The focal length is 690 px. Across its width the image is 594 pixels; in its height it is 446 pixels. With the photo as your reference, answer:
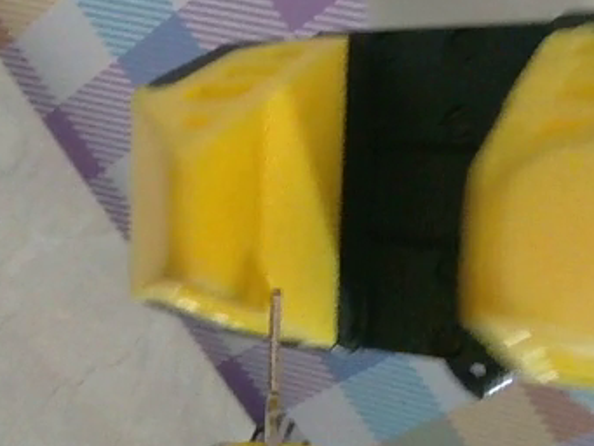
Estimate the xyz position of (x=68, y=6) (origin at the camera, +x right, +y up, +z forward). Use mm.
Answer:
(-247, 235, 730)

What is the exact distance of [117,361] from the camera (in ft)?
1.964

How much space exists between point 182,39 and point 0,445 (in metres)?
0.442

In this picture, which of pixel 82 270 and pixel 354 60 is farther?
pixel 82 270

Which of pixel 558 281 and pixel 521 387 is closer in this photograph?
pixel 558 281

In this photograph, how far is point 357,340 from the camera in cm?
14.5

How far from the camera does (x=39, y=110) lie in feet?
2.520

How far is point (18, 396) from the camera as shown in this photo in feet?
1.591

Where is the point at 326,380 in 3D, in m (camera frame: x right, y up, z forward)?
(0.034, -0.182, 0.793)

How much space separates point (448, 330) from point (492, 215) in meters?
0.076

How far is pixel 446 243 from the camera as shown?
5.39 inches

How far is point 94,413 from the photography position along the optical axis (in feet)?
1.778

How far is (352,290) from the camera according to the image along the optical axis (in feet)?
0.463

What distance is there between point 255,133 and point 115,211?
2.380ft

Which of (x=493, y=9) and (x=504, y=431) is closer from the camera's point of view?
(x=493, y=9)

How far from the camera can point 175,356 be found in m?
0.681

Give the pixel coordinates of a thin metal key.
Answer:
[274,370]
